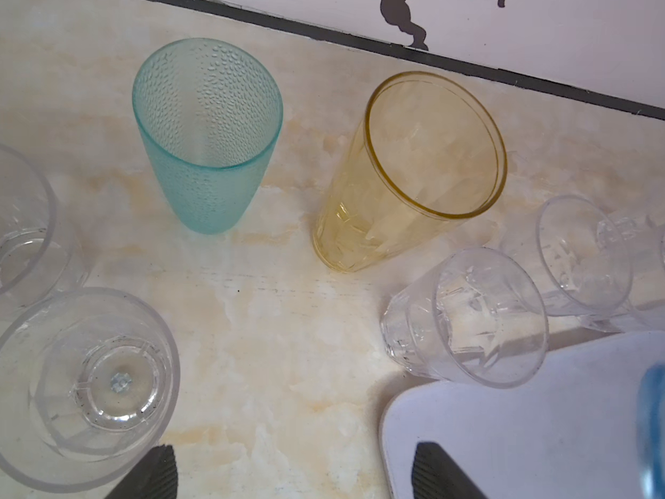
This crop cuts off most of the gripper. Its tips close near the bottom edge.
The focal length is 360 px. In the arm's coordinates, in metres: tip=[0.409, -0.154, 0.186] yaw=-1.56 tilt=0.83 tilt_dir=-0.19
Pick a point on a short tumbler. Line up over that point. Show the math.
Short tumbler: at (206, 93)
Going straight down, the gripper lands at: (236, 426)
Gap right in the picture ≈ -0.035 m
Gap up in the picture ≈ 0.184 m
Picture right, in the arm's axes = (cos(yaw), sin(yaw)) = (cos(-1.56), sin(-1.56)) = (0.011, -1.000)
Picture up, in the arm's axes = (-sin(yaw), cos(yaw)) = (1.000, 0.011)
Move = gap right * picture right + gap up * picture up = -0.035 * (0.011, -1.000) + 0.184 * (1.000, 0.011) = (0.184, 0.037) m
Target = tip + move = (0.409, -0.154) + (0.184, 0.037) = (0.593, -0.117) m
Length of the move = sqrt(0.184^2 + 0.037^2) = 0.188 m
Lined up already (within 0.02 m)? 0.188 >= 0.02, so no
